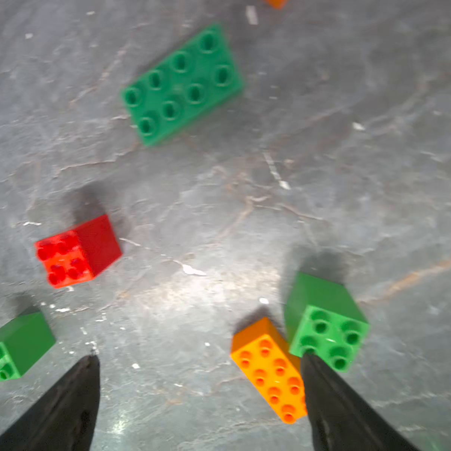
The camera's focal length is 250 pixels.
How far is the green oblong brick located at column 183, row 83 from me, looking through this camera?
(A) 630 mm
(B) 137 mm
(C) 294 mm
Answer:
B
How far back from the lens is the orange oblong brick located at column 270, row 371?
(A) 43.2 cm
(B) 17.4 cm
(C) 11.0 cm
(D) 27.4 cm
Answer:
B
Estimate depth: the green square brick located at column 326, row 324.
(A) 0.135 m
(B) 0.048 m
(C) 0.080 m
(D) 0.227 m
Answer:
A
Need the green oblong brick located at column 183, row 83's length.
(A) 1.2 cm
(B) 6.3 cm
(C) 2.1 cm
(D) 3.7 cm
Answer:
B
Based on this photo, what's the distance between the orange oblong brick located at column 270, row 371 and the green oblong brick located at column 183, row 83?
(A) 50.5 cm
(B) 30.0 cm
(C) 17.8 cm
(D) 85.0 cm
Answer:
C
